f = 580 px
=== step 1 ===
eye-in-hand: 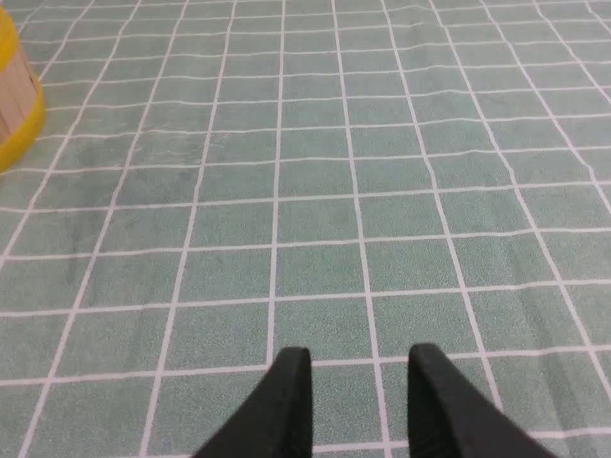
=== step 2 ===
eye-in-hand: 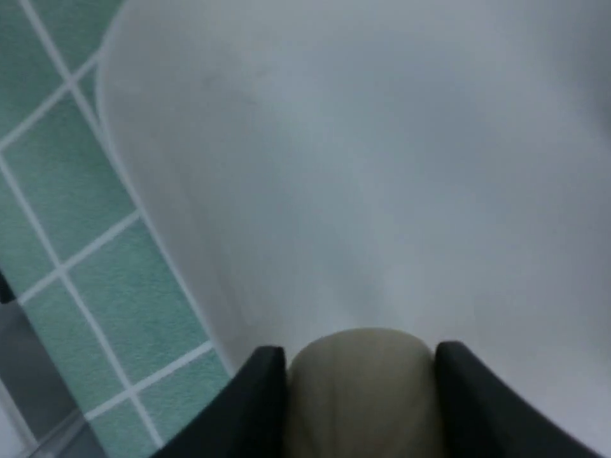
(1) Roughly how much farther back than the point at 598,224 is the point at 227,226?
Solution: ~0.036 m
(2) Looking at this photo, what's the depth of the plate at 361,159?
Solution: ~0.157 m
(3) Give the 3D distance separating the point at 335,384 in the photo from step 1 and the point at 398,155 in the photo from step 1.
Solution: ~0.176 m
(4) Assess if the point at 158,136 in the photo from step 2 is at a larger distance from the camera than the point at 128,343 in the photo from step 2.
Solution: Nope
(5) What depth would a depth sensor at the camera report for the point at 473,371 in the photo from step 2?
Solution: ~0.098 m
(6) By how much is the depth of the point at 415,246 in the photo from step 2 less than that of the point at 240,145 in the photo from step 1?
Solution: 0.235 m
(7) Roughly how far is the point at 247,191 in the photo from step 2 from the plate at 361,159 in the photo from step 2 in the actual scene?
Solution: ~0.036 m
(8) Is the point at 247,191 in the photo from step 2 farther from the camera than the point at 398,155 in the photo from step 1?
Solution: Nope
